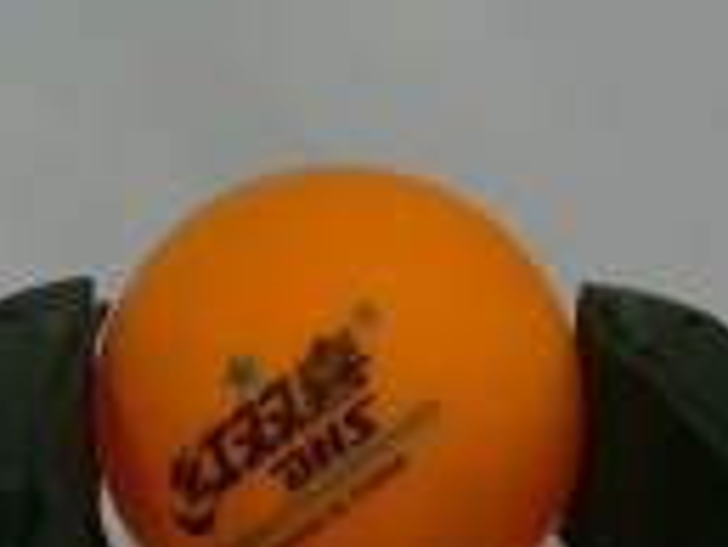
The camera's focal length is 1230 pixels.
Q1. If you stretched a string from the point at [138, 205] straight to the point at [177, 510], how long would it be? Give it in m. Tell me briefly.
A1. Straight line: 0.120 m.

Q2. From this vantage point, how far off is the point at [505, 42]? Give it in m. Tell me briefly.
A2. 0.230 m, roughly.

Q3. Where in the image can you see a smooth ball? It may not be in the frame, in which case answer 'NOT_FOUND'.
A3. [341, 403]

